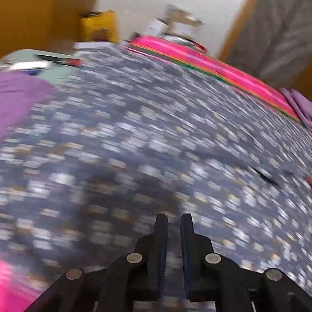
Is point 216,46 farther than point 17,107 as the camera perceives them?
Yes

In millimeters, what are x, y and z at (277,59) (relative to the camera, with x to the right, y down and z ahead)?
(1050, -883, 1356)

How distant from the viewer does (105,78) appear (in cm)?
25.7

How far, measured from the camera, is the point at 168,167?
0.19m

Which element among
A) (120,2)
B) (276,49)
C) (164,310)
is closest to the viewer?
(164,310)

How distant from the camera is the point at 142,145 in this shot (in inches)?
7.61

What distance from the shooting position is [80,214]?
136 mm

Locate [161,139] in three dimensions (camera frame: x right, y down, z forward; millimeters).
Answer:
(6, -17, 212)

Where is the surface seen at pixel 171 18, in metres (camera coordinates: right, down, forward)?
(0.071, -0.856, 1.007)

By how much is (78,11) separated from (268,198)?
1.32m

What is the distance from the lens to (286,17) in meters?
1.06

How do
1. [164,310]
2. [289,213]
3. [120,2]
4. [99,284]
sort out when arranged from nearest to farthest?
[99,284]
[164,310]
[289,213]
[120,2]

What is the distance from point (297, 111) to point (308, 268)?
0.53 metres

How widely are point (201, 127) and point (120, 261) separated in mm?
208

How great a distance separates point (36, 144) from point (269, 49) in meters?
1.82

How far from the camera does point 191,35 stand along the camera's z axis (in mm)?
1070

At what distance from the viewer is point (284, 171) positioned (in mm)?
242

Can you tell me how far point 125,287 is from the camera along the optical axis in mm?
60

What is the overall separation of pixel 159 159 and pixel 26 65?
0.57 m

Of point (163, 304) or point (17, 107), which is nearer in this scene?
point (163, 304)

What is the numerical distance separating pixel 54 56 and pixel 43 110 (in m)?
0.52

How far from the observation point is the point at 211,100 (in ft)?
1.03
